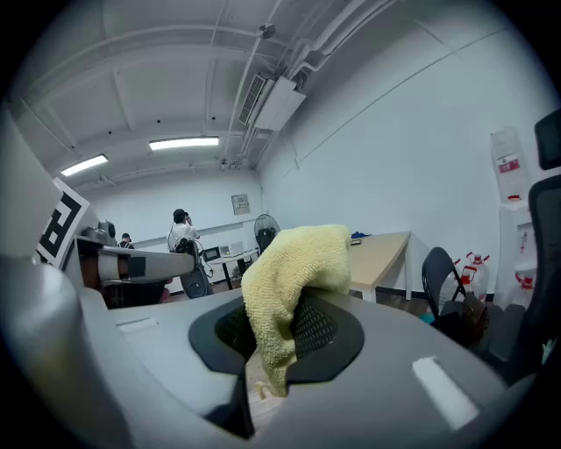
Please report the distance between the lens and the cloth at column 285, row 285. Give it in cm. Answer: 8
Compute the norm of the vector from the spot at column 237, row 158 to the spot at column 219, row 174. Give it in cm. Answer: 70
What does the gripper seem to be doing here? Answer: Holding up a cloth
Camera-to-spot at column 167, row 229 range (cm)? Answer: 261
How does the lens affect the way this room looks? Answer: The wide fisheye lens bends straight lines and leaves dark, rounded corners.
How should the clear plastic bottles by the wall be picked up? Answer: Gently, without squeezing them
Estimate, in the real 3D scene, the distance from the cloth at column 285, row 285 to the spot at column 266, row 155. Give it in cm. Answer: 353
